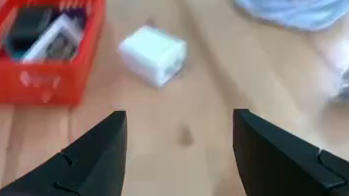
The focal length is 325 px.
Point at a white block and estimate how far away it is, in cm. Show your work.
Location: (155, 53)
Edge pixels: (129, 35), (179, 70)
Span in pixels = sqrt((179 - 129)^2 + (70 - 35)^2) = 61 px
Physical span ≈ 5.3 cm
Distance from the camera = focal length * physical span / span in pixels = 325 * 5.3 / 61 = 28.2 cm
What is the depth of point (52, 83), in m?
0.228
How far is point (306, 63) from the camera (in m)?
0.289
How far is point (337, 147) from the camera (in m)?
0.224
